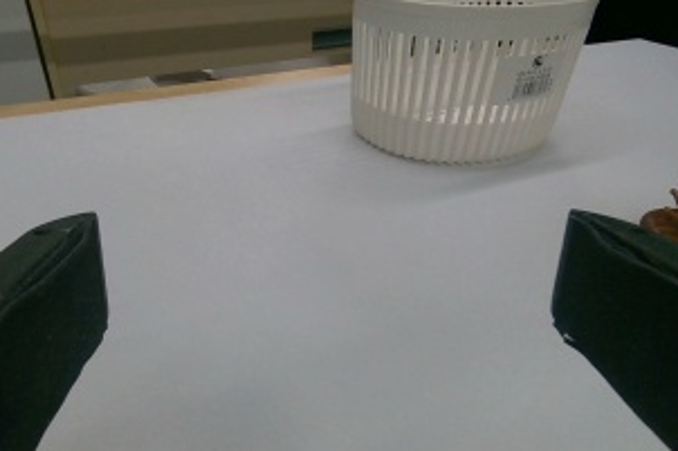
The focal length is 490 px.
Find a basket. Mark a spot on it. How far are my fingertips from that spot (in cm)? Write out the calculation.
Where the fingertips would meet: at (318, 234), depth ≈ 11.4 cm
Basket: at (474, 68), depth ≈ 28.1 cm
Forward = object depth − fingertip depth = 28.1 − 11.4 = 16.7 cm
Right of the fingertips ≈ 10.5 cm
Down from the fingertips ≈ -8.5 cm
Total distance = √(forward² + right² + down²) = √(16.7² + 10.5² + (-8.5)²) = 21.5 cm
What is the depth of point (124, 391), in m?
0.176
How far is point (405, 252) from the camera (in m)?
0.245
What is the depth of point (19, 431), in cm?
6.5
